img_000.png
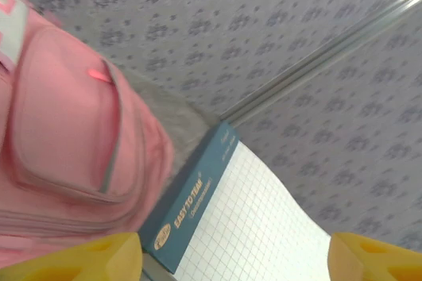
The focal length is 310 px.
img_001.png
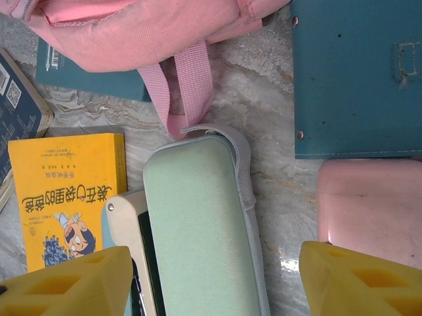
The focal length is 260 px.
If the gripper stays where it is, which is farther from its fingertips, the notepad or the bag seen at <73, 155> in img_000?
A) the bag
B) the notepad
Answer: A
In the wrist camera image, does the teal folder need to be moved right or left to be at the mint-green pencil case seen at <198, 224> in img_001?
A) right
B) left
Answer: B
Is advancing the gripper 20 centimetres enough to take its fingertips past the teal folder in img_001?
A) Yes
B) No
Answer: A
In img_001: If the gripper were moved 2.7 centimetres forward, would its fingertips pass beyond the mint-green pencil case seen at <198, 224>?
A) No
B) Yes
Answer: A
